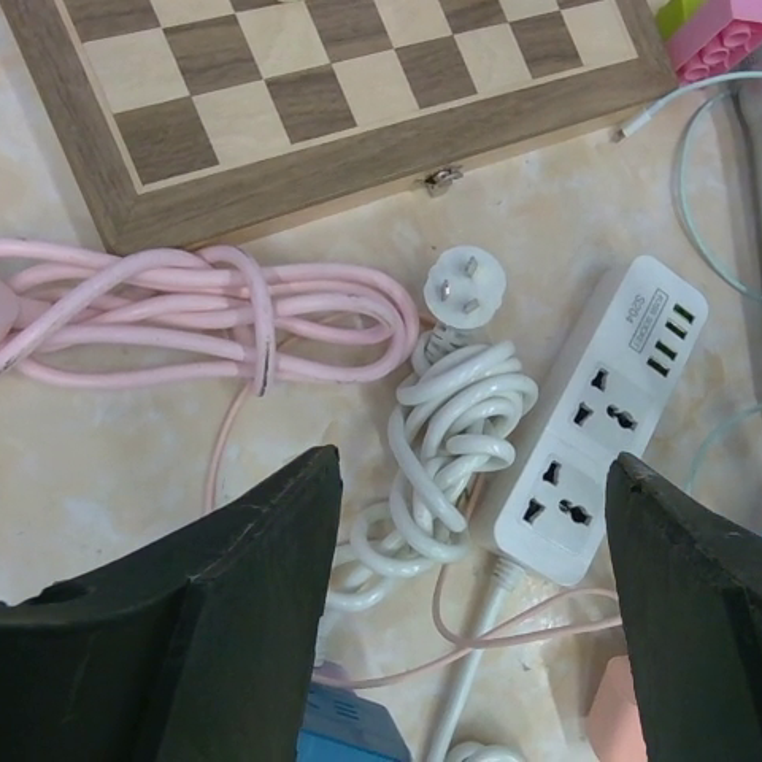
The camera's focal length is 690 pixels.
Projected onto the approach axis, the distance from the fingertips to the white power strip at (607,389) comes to 12.0 cm.
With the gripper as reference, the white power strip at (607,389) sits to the right.
